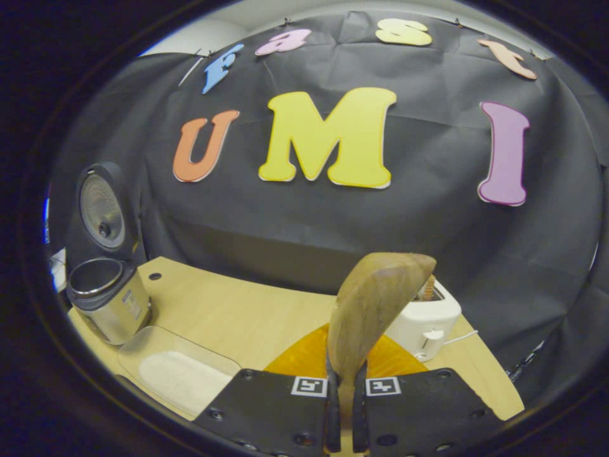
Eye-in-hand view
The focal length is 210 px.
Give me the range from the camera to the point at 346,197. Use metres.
About 0.493 m.
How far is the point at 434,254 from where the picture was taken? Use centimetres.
About 44.3 cm.
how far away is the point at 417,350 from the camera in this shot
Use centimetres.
About 26.3 cm.
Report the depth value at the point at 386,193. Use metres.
About 0.451 m.
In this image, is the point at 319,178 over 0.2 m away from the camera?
Yes.
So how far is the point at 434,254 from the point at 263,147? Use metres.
About 0.573 m.
